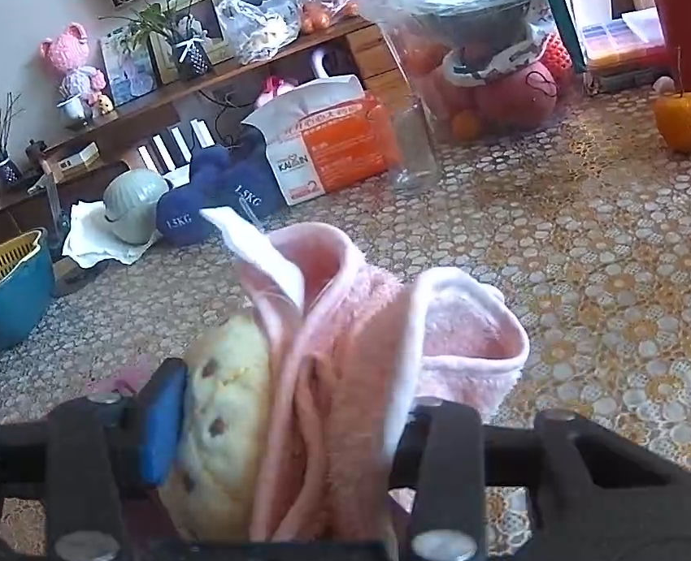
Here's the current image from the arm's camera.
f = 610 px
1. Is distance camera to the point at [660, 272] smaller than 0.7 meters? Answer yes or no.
Yes.
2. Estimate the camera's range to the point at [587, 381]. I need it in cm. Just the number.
28.7
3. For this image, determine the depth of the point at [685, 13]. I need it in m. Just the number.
0.406
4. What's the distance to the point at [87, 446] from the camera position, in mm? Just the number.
78
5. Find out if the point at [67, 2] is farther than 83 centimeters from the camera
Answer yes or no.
Yes.
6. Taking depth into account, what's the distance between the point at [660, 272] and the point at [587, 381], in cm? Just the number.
9.5
